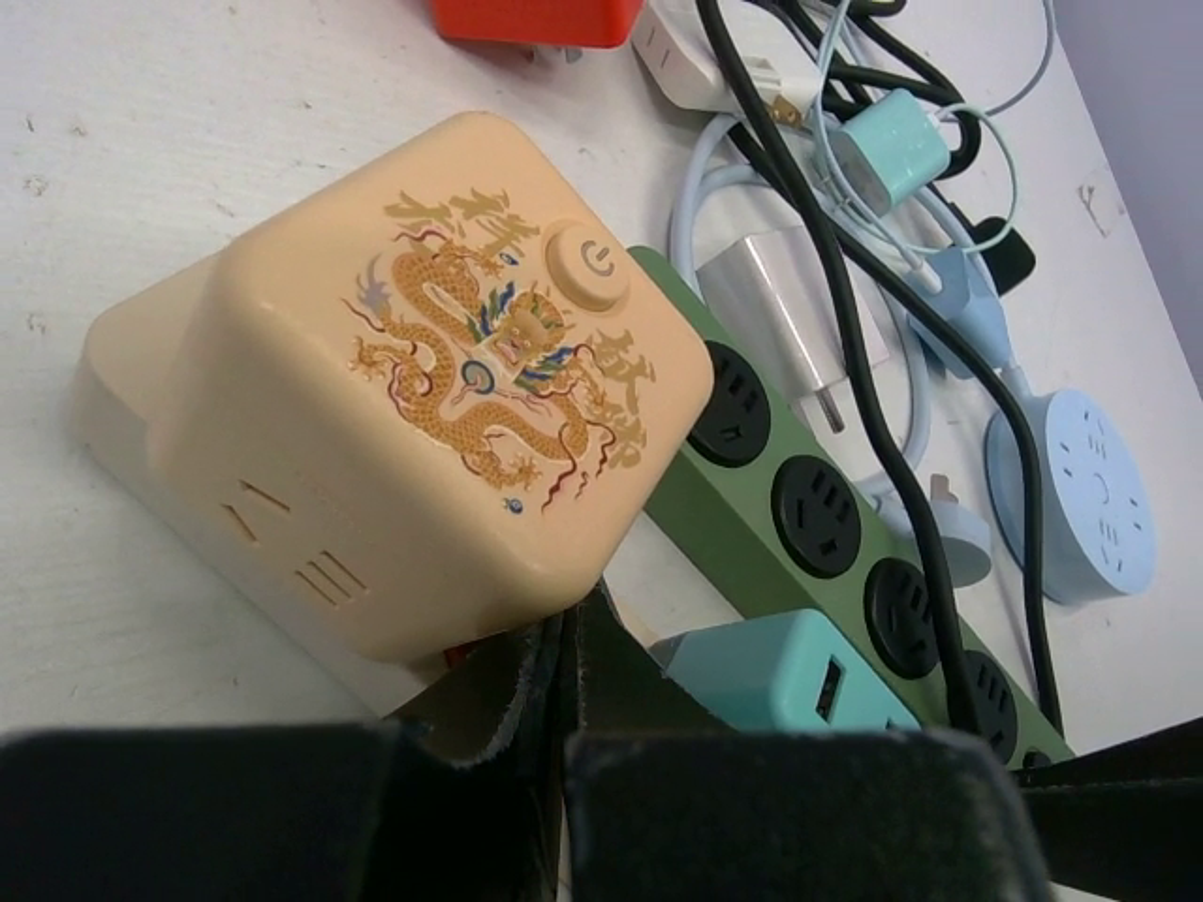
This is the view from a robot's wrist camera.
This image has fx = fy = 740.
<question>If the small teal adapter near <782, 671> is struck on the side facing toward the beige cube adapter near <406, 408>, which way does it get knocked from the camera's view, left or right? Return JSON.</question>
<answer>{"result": "right"}</answer>
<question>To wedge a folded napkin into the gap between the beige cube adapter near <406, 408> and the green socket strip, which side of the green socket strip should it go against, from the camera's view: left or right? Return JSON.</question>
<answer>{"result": "left"}</answer>
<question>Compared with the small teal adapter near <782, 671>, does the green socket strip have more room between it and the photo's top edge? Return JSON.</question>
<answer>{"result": "no"}</answer>
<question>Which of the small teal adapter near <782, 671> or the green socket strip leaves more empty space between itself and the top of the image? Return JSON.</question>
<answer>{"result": "the small teal adapter"}</answer>
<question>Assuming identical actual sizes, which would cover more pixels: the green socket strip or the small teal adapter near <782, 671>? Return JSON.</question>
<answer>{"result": "the small teal adapter"}</answer>
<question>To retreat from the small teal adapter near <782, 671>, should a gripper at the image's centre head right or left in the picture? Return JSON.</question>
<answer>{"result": "left"}</answer>
